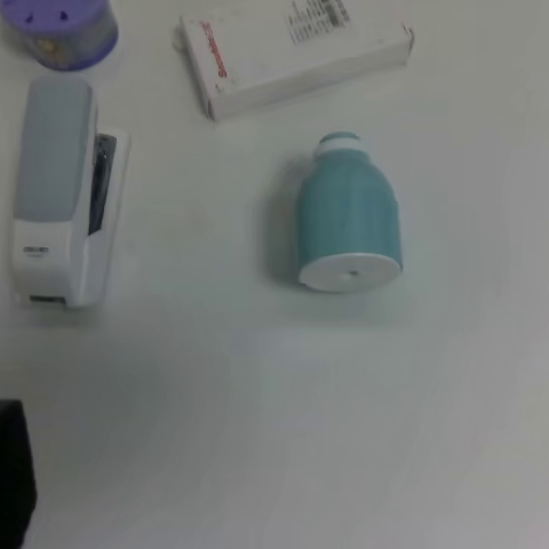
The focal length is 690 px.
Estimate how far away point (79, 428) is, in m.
0.420
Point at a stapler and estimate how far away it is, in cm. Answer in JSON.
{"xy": [56, 189], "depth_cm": 40.2}
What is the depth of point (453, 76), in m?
0.501
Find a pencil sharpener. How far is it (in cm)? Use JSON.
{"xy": [347, 224], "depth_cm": 36.8}
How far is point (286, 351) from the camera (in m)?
0.432
